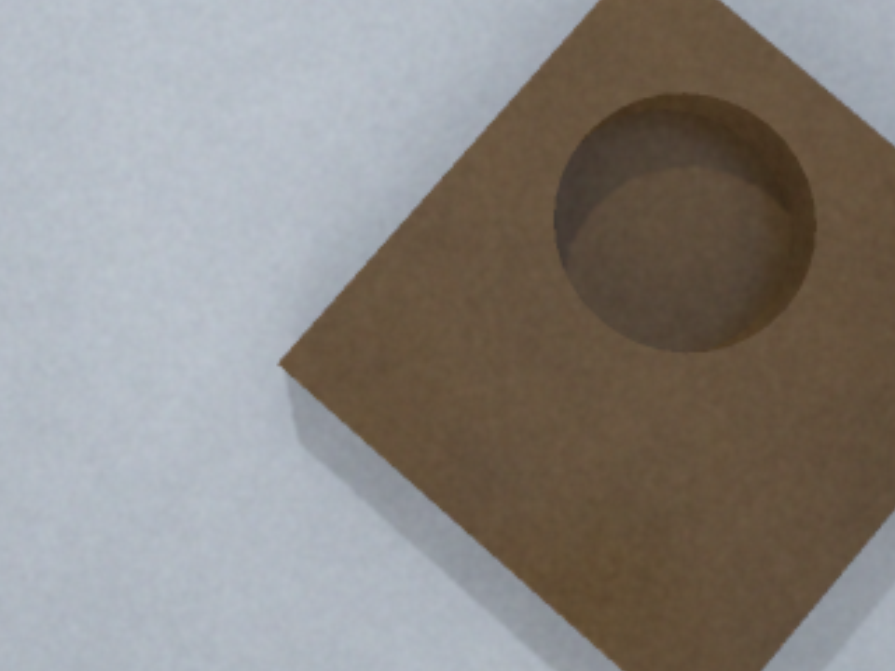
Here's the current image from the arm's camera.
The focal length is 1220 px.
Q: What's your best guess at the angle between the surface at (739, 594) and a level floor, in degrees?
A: 0
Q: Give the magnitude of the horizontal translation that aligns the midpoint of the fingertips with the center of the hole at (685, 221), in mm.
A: 76
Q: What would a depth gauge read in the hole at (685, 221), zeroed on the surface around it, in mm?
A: 13
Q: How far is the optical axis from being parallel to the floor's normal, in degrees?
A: 5
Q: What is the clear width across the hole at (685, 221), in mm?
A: 47
